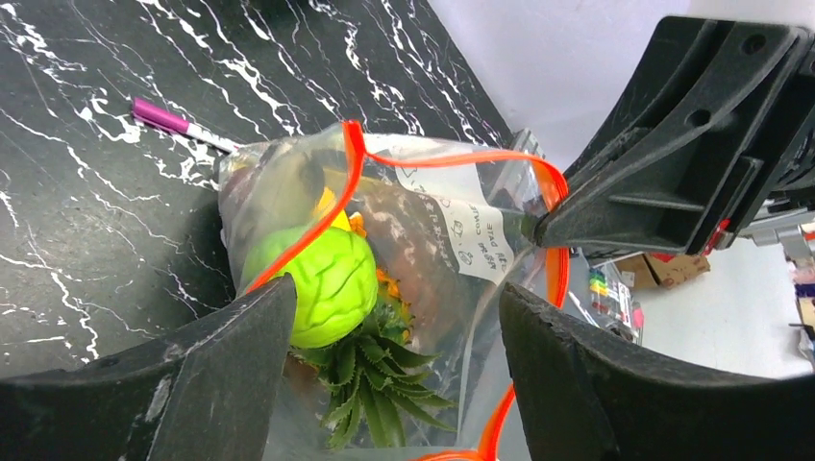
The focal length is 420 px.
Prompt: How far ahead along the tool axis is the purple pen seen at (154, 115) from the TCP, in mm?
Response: 197

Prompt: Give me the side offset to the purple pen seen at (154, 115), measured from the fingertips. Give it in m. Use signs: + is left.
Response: 0.193

